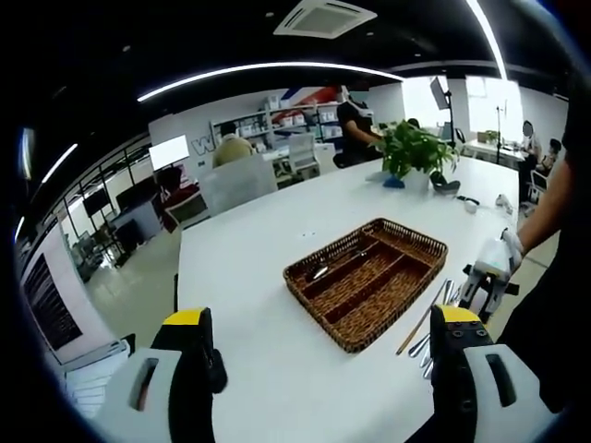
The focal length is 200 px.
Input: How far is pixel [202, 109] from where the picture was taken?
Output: 3.67 metres
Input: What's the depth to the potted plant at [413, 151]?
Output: 0.71 metres
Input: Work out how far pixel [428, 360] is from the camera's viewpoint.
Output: 0.24 metres
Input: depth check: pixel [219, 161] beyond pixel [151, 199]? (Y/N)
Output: N
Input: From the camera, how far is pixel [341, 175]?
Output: 1.27 metres
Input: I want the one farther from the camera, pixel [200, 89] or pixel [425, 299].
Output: Pixel [200, 89]
